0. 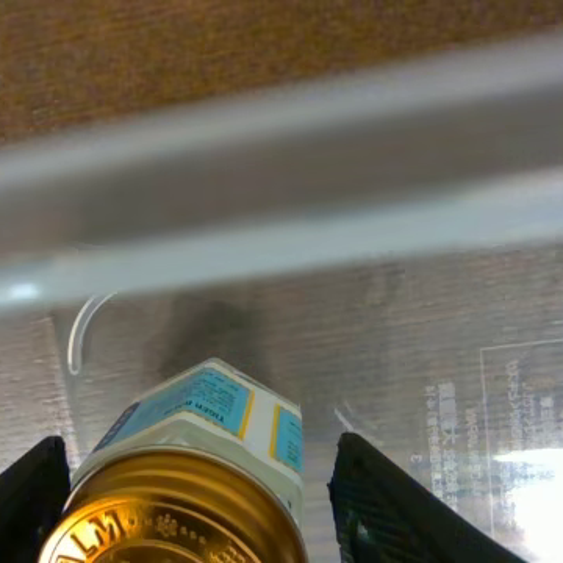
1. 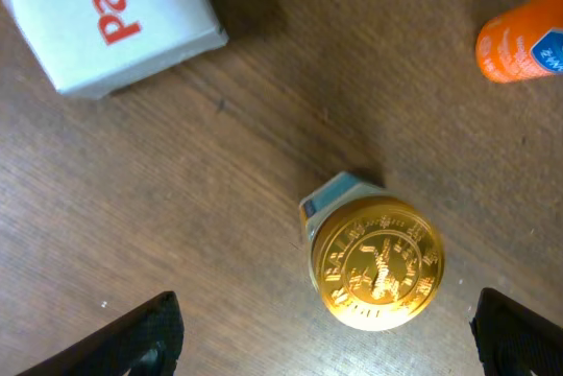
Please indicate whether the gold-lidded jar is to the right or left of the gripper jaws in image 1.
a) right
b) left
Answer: a) right
